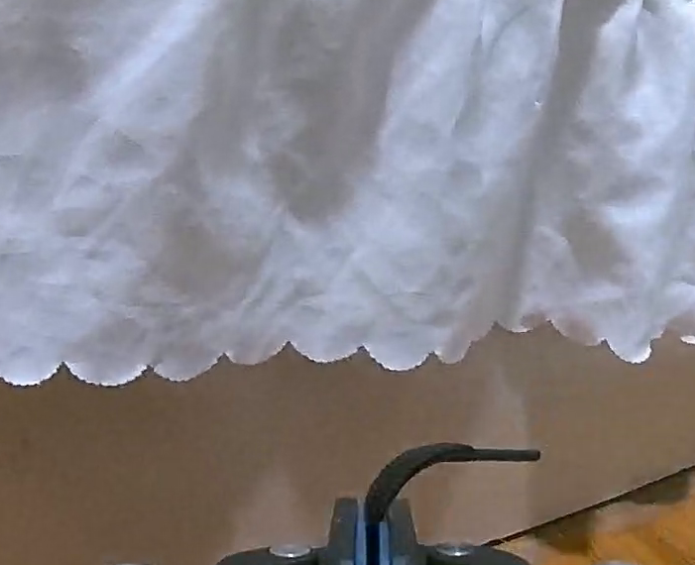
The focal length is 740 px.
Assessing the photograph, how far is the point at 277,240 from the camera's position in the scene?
0.327m

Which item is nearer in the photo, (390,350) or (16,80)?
(16,80)

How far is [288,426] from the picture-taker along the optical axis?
0.376 meters

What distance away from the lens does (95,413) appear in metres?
0.326

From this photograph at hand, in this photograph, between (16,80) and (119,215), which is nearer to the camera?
(16,80)

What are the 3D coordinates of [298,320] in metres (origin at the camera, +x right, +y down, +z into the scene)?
(-0.023, 0.018, 0.345)

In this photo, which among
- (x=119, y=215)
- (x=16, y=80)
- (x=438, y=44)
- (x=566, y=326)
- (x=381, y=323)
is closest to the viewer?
(x=16, y=80)

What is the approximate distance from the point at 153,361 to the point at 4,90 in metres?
0.126

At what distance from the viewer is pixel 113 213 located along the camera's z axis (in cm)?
27.5

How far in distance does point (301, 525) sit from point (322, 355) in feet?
0.383

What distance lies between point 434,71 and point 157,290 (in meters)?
0.154

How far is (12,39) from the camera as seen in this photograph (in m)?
0.242

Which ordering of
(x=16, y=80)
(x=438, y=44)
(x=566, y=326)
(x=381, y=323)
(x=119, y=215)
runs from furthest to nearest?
(x=566, y=326) > (x=381, y=323) > (x=438, y=44) > (x=119, y=215) > (x=16, y=80)

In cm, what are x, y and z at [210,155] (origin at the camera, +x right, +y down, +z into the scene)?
(-5.3, -5.0, 28.3)

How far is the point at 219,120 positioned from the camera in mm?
282

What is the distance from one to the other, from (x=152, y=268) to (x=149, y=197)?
0.029 meters

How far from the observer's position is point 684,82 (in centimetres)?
36.7

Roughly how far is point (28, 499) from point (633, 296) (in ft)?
1.112

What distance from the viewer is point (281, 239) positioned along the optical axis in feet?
1.075

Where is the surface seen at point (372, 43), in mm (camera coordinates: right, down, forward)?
(10, -103, 306)

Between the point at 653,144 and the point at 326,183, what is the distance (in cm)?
18.3

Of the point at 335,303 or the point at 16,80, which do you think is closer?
the point at 16,80

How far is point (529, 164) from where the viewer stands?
364 mm
